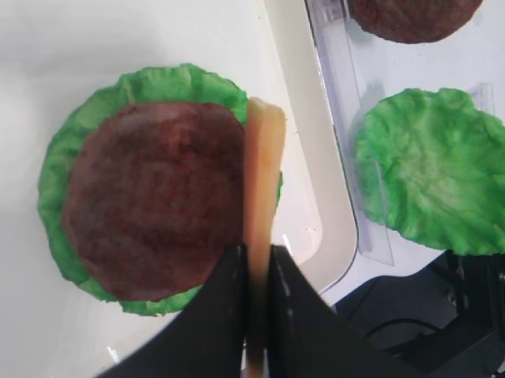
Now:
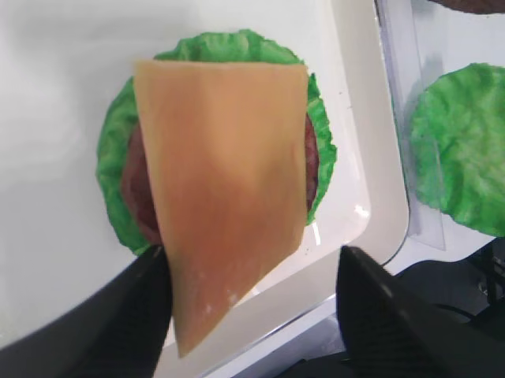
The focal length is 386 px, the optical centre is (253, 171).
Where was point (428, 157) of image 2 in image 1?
[372, 177]
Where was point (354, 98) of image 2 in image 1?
[300, 124]
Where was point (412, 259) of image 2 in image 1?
[366, 276]
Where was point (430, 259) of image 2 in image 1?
[383, 275]
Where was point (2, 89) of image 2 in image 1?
out of view
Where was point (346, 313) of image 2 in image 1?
on the gripper
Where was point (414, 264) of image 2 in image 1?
[369, 281]
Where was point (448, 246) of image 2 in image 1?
[396, 261]
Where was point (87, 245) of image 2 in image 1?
[31, 281]
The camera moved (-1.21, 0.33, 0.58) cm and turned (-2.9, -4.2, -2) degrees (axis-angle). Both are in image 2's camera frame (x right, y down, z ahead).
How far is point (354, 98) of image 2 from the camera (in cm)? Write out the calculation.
In image 1: (300, 124)
Lens distortion: small
Corrected for the turn = (300, 124) rotated by (2.9, 4.2, 2) degrees = (331, 106)
Disparity in x = 331 - 354 = -23 px
Pixels from centre = 331 - 253 = 78 px
Depth = (focal length * move right - pixels from centre * move ahead) / disparity = (386 * (-1.21) - 78 * 0.58) / (-23) = (-467.06 - 45.24) / (-23) = -512.3 / (-23) = 22.3 cm
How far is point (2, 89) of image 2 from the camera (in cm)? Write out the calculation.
In image 1: out of view, so can't triangulate
Depth ~ 15.8 cm
